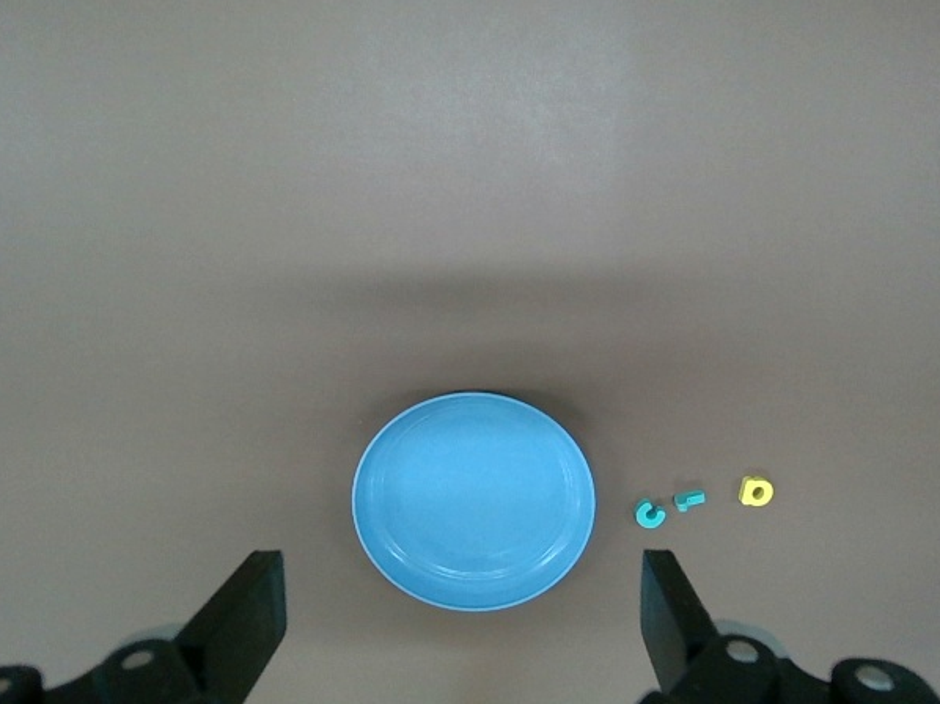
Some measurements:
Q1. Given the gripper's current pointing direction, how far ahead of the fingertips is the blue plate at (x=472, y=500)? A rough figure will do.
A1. 14 in

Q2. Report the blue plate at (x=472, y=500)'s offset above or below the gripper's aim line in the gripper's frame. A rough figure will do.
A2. down: 4 in

